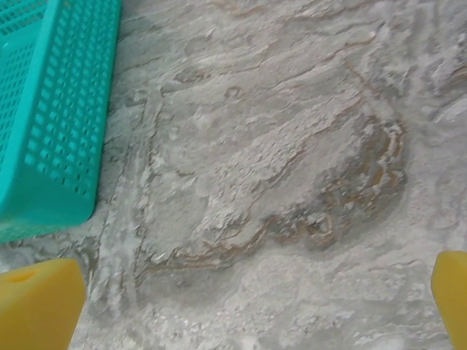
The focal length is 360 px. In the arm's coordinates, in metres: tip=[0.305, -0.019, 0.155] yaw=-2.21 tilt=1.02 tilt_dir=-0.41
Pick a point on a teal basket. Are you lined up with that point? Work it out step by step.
Teal basket: at (35, 127)
Going straight down, the gripper lands at: (343, 310)
Error right in the picture ≈ -0.173 m
Error up in the picture ≈ 0.112 m
Picture right, in the arm's axes = (cos(yaw), sin(yaw)) = (cos(-2.21), sin(-2.21)) = (-0.597, -0.803)
Picture up, in the arm's axes = (-sin(yaw), cos(yaw)) = (0.803, -0.597)
Move = error right × picture right + error up × picture up = -0.173 × (-0.597, -0.803) + 0.112 × (0.803, -0.597) = (0.193, 0.072) m
Goal = tip + move = (0.305, -0.019) + (0.193, 0.072) = (0.498, 0.053) m
Distance to move = √(0.193² + 0.072²) = 0.206 m
Lined up (within 0.02 m)? 0.206 ≥ 0.02, so no
